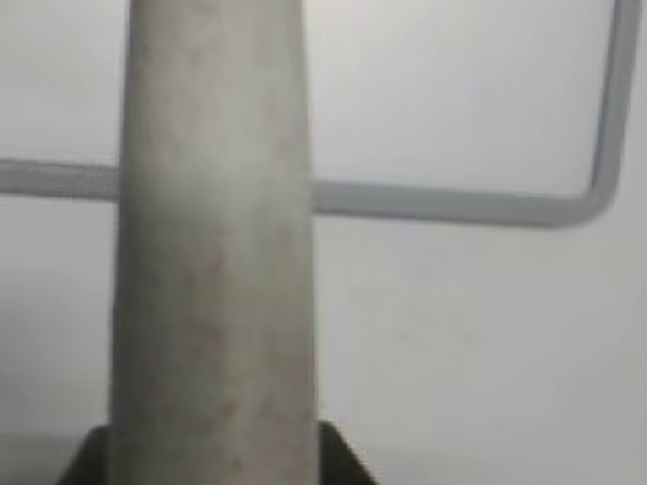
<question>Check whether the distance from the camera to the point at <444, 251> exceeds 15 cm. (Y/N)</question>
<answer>Y</answer>
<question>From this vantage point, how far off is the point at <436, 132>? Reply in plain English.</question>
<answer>27.8 cm from the camera.</answer>
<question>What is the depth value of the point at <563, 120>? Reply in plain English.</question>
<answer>28.6 cm.</answer>
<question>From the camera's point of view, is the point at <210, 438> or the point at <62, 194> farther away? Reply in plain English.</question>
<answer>The point at <62, 194> lies farther out.</answer>
